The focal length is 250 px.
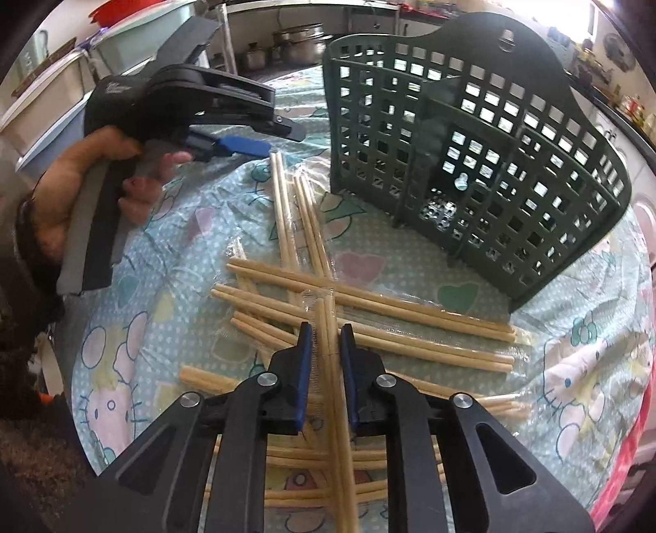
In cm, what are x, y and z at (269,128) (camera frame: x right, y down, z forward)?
(-4.3, -10.8, 16.7)

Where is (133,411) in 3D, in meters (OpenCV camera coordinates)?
(-0.126, 0.093, 0.108)

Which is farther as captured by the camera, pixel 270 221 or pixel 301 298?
pixel 270 221

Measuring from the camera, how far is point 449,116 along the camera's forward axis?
0.344 ft

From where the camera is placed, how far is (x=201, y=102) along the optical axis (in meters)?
0.107

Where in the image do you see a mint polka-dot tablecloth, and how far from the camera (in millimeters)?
[172, 262], 170 millimeters

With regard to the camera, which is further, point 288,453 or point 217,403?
point 288,453

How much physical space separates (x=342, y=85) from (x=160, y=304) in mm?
190

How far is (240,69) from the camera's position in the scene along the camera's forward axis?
0.832 metres

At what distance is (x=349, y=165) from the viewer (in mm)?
175

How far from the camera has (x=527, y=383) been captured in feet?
0.384

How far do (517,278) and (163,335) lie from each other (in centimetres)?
24.5

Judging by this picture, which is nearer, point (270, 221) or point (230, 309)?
point (230, 309)

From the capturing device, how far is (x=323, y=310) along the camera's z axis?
0.129 meters

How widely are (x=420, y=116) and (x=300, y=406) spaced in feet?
0.488

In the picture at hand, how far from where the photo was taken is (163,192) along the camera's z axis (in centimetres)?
21.1

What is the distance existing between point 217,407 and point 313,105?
13.56 inches

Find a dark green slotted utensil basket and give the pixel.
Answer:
(471, 135)

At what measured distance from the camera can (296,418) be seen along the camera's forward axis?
65mm
